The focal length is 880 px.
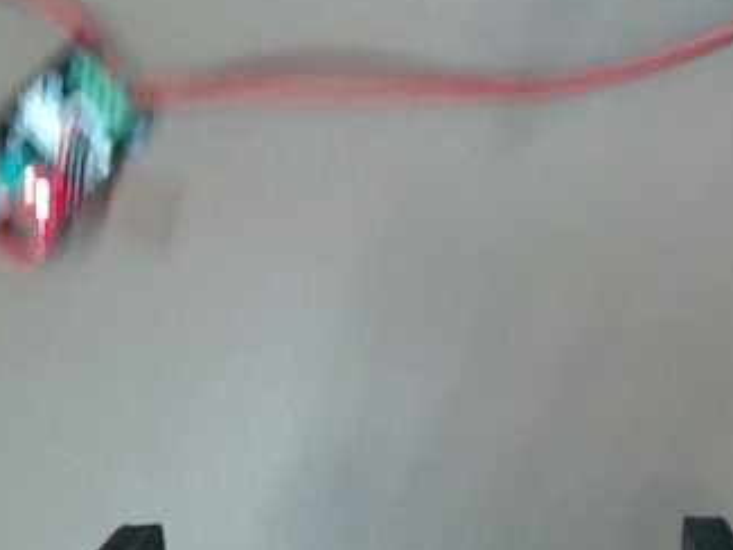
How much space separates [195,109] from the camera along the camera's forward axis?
280mm

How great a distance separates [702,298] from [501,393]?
0.071 m

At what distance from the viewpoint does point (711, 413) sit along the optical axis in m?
0.270

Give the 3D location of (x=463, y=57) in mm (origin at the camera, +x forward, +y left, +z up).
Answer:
(258, -29, 66)

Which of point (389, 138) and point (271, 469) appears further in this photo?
point (271, 469)

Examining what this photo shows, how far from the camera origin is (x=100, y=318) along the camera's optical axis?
306 millimetres

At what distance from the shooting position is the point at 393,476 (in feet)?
0.981

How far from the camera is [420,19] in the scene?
10.17 inches

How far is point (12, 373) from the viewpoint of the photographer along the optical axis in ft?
1.044

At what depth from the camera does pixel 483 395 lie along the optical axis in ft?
0.935

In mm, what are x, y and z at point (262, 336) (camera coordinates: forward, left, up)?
(296, 33, -20)

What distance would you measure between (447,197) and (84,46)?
122mm

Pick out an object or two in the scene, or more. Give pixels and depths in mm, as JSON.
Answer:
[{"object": "small circuit board", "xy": [62, 143], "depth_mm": 281}]

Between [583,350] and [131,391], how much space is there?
0.152 metres

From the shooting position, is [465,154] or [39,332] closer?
[465,154]

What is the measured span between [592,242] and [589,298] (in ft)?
0.060

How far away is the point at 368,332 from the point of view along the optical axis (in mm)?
288

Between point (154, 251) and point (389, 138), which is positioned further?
point (154, 251)
